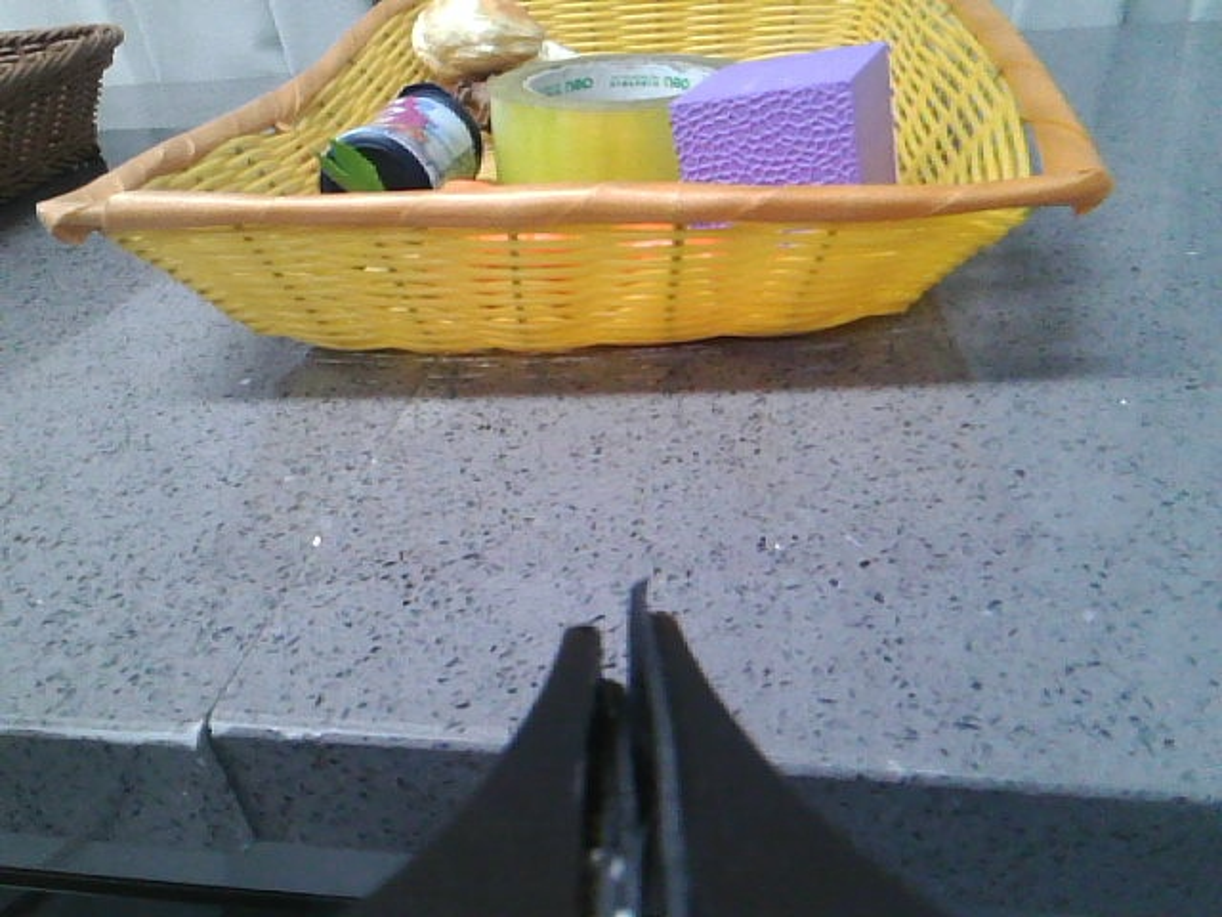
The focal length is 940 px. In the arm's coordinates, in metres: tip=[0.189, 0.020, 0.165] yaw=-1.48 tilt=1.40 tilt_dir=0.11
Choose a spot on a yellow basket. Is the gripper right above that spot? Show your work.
Yellow basket: pixel (573, 268)
Where the gripper would land: below the picture
Offset right in the picture ≈ -0.014 m
Offset up in the picture ≈ 0.170 m
Picture right, in the arm's axes = (cos(yaw), sin(yaw)) = (cos(-1.48), sin(-1.48)) = (0.091, -0.996)
Picture up, in the arm's axes = (-sin(yaw), cos(yaw)) = (0.996, 0.091)
Move = offset right * picture right + offset up * picture up = -0.014 * (0.091, -0.996) + 0.170 * (0.996, 0.091) = (0.168, 0.029) m
New position = tip + move = (0.189, 0.020) + (0.168, 0.029) = (0.357, 0.049) m
Distance to move = sqrt(0.168^2 + 0.029^2) = 0.170 m
Lined up (within 0.02 m)? 0.170 >= 0.02, so no
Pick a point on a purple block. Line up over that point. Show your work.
Purple block: pixel (787, 119)
Where the gripper would land: below the picture
Offset right in the picture ≈ 0.053 m
Offset up in the picture ≈ 0.207 m
Picture right, in the arm's axes = (cos(yaw), sin(yaw)) = (cos(-1.48), sin(-1.48)) = (0.091, -0.996)
Picture up, in the arm's axes = (-sin(yaw), cos(yaw)) = (0.996, 0.091)
Move = offset right * picture right + offset up * picture up = 0.053 * (0.091, -0.996) + 0.207 * (0.996, 0.091) = (0.211, -0.034) m
New position = tip + move = (0.189, 0.020) + (0.211, -0.034) = (0.400, -0.014) m
Distance to move = sqrt(0.211^2 + (-0.034)^2) = 0.214 m
Lined up already (within 0.02 m)? 0.214 >= 0.02, so no
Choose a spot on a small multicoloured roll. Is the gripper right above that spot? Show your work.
Small multicoloured roll: pixel (405, 144)
Where the gripper would land: below the picture
Offset right in the picture ≈ -0.081 m
Offset up in the picture ≈ 0.284 m
Picture right, in the arm's axes = (cos(yaw), sin(yaw)) = (cos(-1.48), sin(-1.48)) = (0.091, -0.996)
Picture up, in the arm's axes = (-sin(yaw), cos(yaw)) = (0.996, 0.091)
Move = offset right * picture right + offset up * picture up = -0.081 * (0.091, -0.996) + 0.284 * (0.996, 0.091) = (0.275, 0.107) m
New position = tip + move = (0.189, 0.020) + (0.275, 0.107) = (0.464, 0.127) m
Distance to move = sqrt(0.275^2 + 0.107^2) = 0.295 m
Lined up (within 0.02 m)? 0.295 >= 0.02, so no
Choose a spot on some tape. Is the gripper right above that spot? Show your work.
Tape: pixel (583, 119)
Where the gripper would land: below the picture
Offset right in the picture ≈ -0.011 m
Offset up in the picture ≈ 0.275 m
Picture right, in the arm's axes = (cos(yaw), sin(yaw)) = (cos(-1.48), sin(-1.48)) = (0.091, -0.996)
Picture up, in the arm's axes = (-sin(yaw), cos(yaw)) = (0.996, 0.091)
Move = offset right * picture right + offset up * picture up = -0.011 * (0.091, -0.996) + 0.275 * (0.996, 0.091) = (0.273, 0.036) m
New position = tip + move = (0.189, 0.020) + (0.273, 0.036) = (0.462, 0.056) m
Distance to move = sqrt(0.273^2 + 0.036^2) = 0.275 m
Lined up (within 0.02 m)? 0.275 >= 0.02, so no
